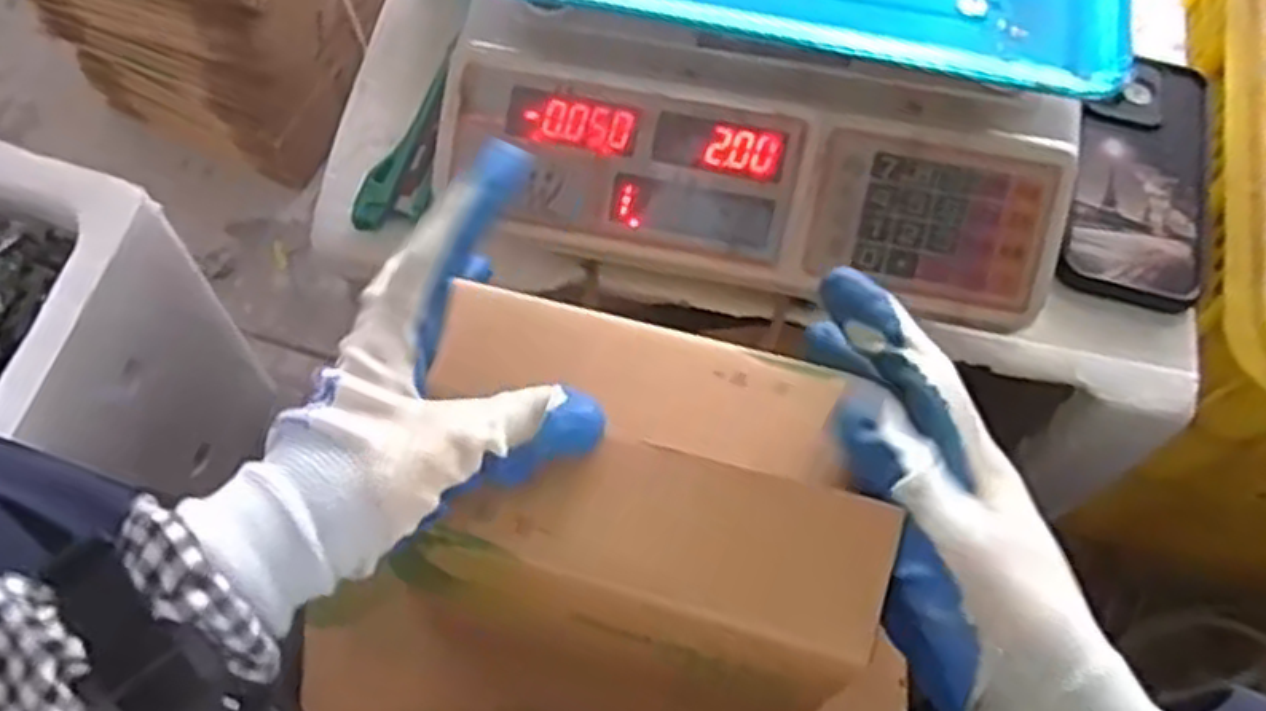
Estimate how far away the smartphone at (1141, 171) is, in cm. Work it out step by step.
Edges: (1163, 63), (1125, 303)
True size parallel to the image plane: about 14.2 cm
Size in pixels = sqrt((1163 - 1125)^2 + (303 - 63)^2) = 243 px
Focal length: about 1050 px
Depth = focal length * true size / size in pixels = 1050 * 14.2 / 243 = 61.4 cm
